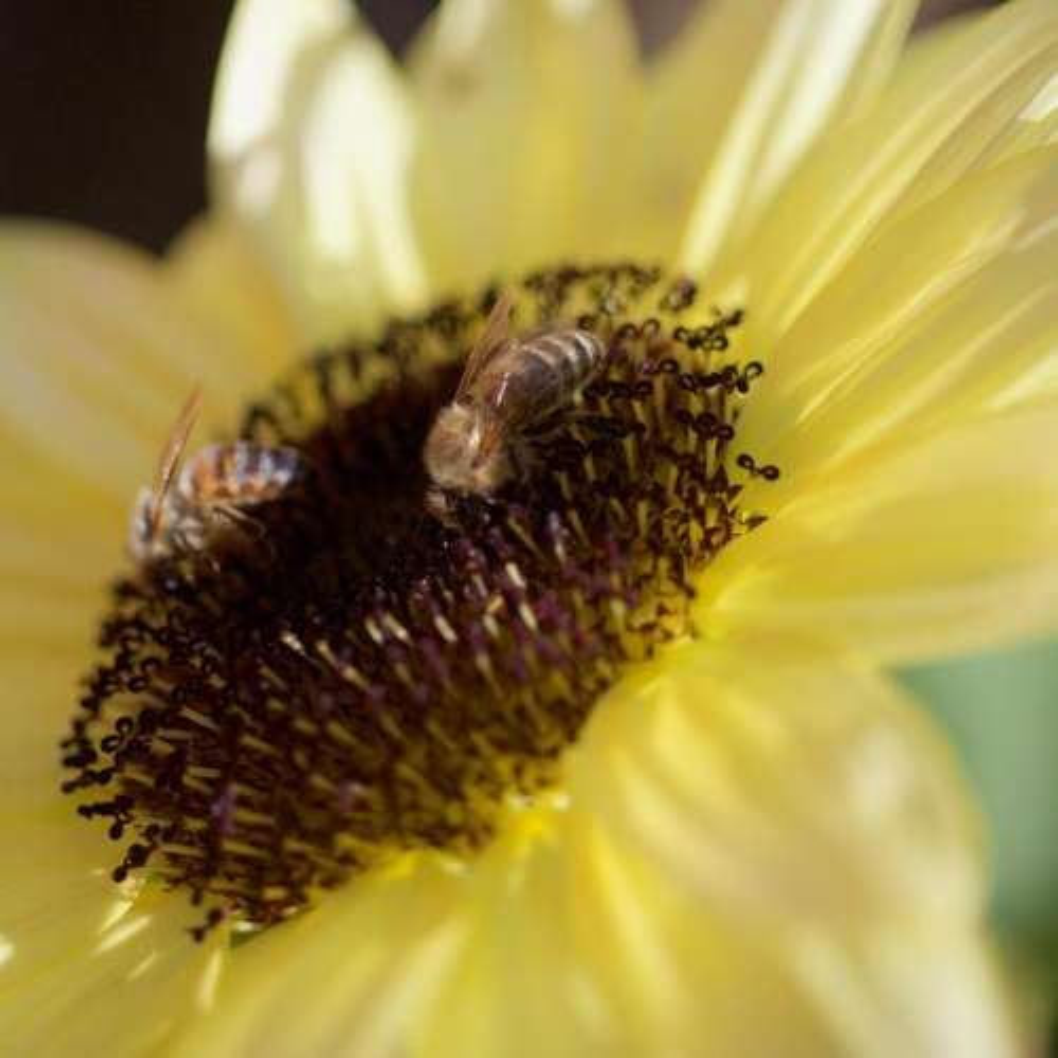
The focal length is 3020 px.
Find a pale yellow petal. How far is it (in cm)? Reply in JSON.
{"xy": [781, 788], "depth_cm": 15.5}
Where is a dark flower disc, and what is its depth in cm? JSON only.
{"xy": [413, 608], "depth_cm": 18.8}
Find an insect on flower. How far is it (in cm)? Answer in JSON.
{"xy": [504, 405], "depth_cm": 18.5}
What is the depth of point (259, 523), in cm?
20.6
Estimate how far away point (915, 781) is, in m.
0.150
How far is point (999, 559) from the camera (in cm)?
15.6
